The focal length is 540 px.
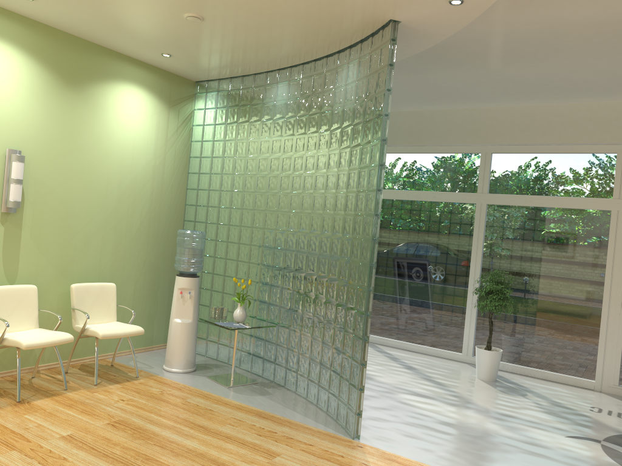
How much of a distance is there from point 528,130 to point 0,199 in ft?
20.1

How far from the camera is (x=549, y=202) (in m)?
6.92

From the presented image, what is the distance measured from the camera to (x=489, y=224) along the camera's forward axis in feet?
24.1

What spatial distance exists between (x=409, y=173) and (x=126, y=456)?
223 inches

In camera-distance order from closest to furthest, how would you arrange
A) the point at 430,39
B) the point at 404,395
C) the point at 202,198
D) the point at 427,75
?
the point at 430,39 → the point at 404,395 → the point at 427,75 → the point at 202,198

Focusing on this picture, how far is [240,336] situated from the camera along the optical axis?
20.0ft

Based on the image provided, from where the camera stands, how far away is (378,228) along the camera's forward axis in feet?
14.1

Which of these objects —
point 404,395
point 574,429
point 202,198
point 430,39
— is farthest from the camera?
point 202,198

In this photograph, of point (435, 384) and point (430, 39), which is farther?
point (435, 384)

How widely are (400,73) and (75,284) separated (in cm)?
418

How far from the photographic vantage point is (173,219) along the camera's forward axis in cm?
664

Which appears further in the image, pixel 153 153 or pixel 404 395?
pixel 153 153

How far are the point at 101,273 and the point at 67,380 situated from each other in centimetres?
120

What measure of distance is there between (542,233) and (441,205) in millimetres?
1406

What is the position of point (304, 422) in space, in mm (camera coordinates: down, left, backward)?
(1612, 54, -4588)

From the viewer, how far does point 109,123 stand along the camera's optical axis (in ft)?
19.0

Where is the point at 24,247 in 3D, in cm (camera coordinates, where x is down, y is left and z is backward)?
(14, 272, -512)

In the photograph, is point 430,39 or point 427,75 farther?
point 427,75

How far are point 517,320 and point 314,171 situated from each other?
3.66 m

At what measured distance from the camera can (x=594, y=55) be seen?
503 centimetres

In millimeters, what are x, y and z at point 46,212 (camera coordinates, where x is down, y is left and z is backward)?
(-199, 2588, -5270)

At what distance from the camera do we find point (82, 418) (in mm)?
4224

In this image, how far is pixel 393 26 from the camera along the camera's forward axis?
14.0 feet
